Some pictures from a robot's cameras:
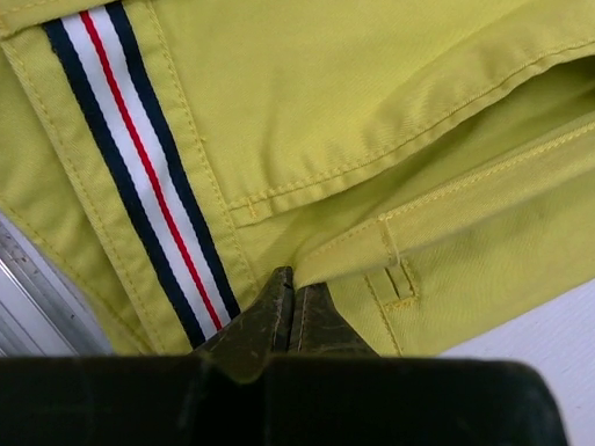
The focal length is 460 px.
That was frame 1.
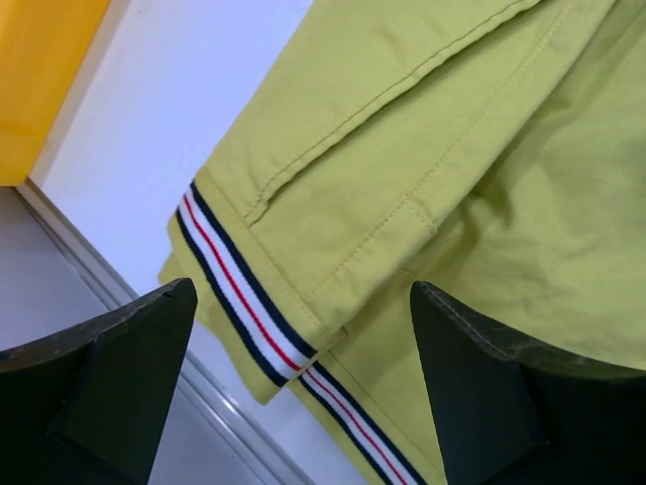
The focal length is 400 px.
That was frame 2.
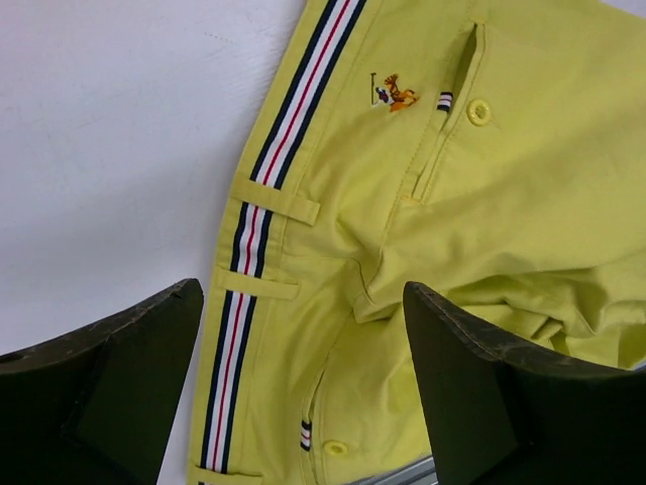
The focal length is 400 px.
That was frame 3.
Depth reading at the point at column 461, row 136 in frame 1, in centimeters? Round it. Approx. 15 centimeters
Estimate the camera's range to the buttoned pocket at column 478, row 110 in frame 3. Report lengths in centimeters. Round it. Approx. 24 centimeters
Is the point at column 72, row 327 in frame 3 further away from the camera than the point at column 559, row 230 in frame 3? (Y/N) Y
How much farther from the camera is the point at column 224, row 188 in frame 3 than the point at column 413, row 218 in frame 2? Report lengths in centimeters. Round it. 10 centimeters
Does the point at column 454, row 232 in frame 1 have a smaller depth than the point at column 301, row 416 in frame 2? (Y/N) Y
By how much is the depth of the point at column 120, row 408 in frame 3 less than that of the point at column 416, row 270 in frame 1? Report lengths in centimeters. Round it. 7 centimeters
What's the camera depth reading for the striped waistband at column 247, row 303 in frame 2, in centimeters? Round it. Approx. 18 centimeters
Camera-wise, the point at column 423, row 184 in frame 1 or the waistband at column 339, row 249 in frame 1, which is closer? The waistband at column 339, row 249 in frame 1
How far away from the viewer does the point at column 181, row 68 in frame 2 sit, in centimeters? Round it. Approx. 26 centimeters
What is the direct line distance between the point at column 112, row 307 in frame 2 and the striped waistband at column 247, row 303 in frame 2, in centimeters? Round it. Approx. 17 centimeters
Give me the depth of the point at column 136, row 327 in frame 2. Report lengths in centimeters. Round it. Approx. 10 centimeters
